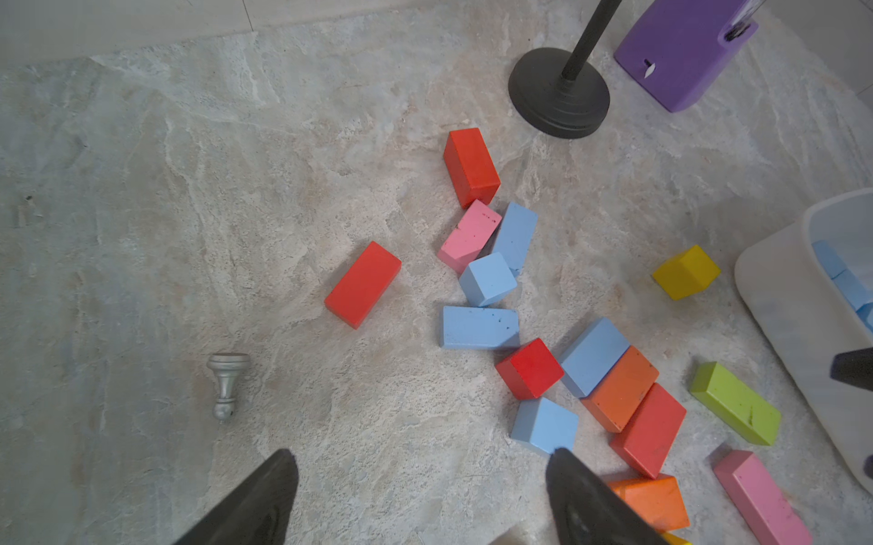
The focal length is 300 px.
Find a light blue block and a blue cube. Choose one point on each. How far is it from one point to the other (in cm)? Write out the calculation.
Light blue block: pixel (601, 345), depth ≈ 23.6 cm
Blue cube: pixel (486, 280), depth ≈ 22.4 cm
Difference across the image ≈ 10.3 cm
Depth difference = 23.6 − 22.4 = 1.2 cm
Total distance = √(difference across the image² + depth difference²) = √(10.3² + 1.2²) = 10.4 cm
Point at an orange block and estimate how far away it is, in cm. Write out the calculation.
Location: (614, 402)
Edge pixels: (597, 419), (650, 362)
Apparent span = √((650 − 597)² + (419 − 362)²) = 78 px
Actual span ≈ 6.2 cm
Distance from the camera = focal length × actual span / apparent span = 300 × 6.2 / 78 = 23.8 cm
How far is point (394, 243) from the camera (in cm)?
25.5
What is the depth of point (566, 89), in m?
0.32
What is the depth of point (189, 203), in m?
0.24
